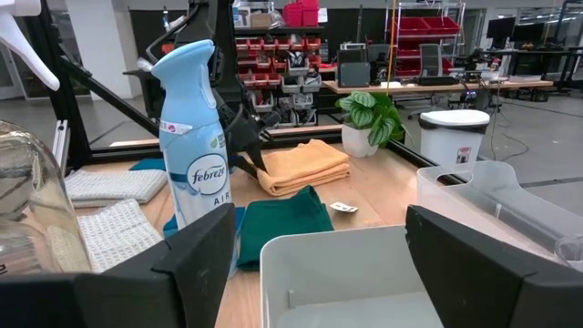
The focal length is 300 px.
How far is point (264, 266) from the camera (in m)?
0.241
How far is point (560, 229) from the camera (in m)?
0.339
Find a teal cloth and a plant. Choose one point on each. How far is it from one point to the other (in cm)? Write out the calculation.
Teal cloth: at (296, 215), depth ≈ 41.7 cm
Plant: at (373, 113), depth ≈ 62.1 cm
Gap across the image ≈ 24.5 cm
Depth gap = 62.1 − 41.7 = 20.4 cm
Total distance = √(gap across the image² + depth gap²) = √(24.5² + 20.4²) = 31.9 cm
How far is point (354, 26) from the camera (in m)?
5.021
